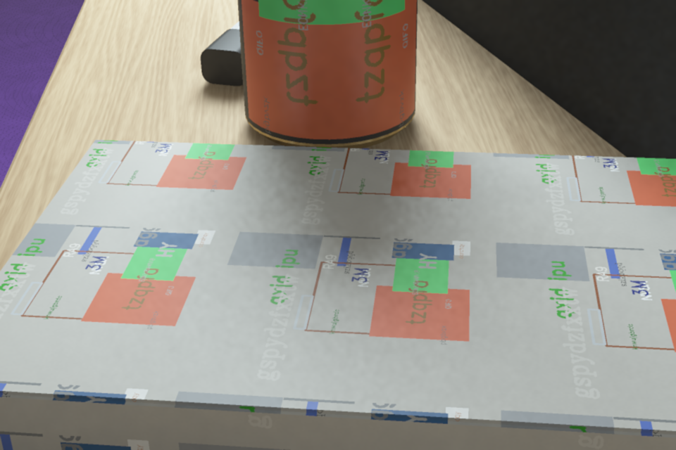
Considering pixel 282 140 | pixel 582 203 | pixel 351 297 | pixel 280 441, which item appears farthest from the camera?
pixel 282 140

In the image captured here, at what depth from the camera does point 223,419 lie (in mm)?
236

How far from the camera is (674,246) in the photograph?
11.39 inches

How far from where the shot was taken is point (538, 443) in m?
0.229

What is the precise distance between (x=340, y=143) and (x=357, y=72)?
2.7cm

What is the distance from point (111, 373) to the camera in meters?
0.245

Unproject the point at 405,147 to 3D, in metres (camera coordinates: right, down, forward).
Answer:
(0.025, -0.029, 0.393)

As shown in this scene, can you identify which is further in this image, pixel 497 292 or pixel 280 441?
pixel 497 292

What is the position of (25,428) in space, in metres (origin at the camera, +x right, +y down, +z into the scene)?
(-0.071, 0.047, 0.244)

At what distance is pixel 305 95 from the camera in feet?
1.236

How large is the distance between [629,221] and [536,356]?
0.072 meters

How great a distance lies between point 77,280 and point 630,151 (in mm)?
204

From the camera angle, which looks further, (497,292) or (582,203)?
(582,203)

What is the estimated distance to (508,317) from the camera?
0.262 m

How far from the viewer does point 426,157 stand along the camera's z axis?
1.114 feet

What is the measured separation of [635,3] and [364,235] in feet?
0.451

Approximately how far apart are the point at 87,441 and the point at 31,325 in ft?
0.119

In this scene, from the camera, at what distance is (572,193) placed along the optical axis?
317 millimetres

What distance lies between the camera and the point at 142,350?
9.94 inches

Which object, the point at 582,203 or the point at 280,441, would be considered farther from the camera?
the point at 582,203

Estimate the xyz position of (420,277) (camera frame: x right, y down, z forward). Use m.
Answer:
(0.022, 0.014, 0.278)

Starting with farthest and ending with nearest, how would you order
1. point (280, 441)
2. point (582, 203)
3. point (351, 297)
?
point (582, 203) > point (351, 297) > point (280, 441)

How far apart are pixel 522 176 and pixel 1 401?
16.7cm
